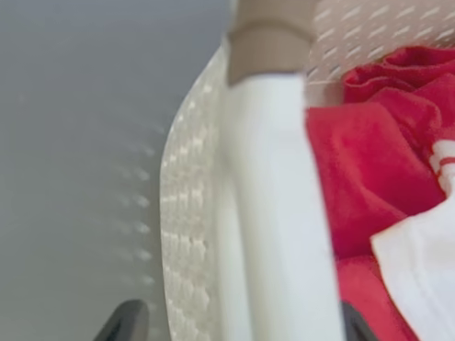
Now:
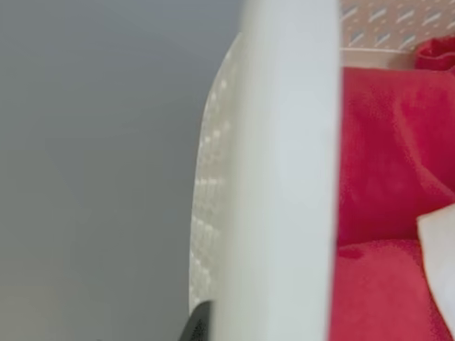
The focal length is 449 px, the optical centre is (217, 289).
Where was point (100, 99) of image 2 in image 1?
[49, 150]
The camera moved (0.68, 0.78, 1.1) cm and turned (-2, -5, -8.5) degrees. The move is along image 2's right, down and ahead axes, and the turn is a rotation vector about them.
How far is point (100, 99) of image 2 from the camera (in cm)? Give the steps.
Match in image 1: (49, 150)
Lens distortion: small
Corrected for the turn = (49, 150) rotated by (2, 5, 8.5) degrees = (113, 116)
Shift in y = 116 - 99 = 17 px
Pixels from centre = 116 - 289 = -173 px
Depth = (focal length × move down - pixels from centre × move ahead) / shift = (449 × 0.78 - (-173) × 1.1) / 17 = (350.22 - (-190.3)) / 17 = 540.52 / 17 = 31.8 cm
